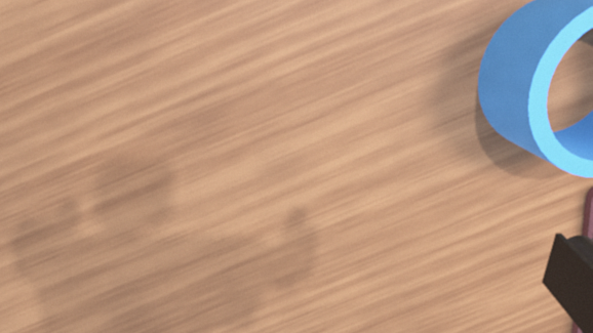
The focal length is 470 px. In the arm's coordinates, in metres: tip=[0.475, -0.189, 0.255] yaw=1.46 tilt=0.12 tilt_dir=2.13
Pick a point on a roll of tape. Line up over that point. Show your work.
Roll of tape: at (528, 74)
Where the gripper would land: (235, 71)
Gap right in the picture ≈ 0.144 m
Gap up in the picture ≈ 0.008 m
Picture right, in the arm's axes = (cos(yaw), sin(yaw)) = (cos(1.46), sin(1.46)) = (0.111, 0.994)
Picture up, in the arm's axes = (-sin(yaw), cos(yaw)) = (-0.994, 0.111)
Move = gap right · picture right + gap up · picture up = 0.144 · (0.111, 0.994) + 0.008 · (-0.994, 0.111) = (0.008, 0.144) m
New position = tip + move = (0.475, -0.189) + (0.008, 0.144) = (0.483, -0.045) m
Distance to move = √(0.008² + 0.144²) = 0.144 m
Lined up before moving (within 0.02 m)? 0.144 ≥ 0.02, so no
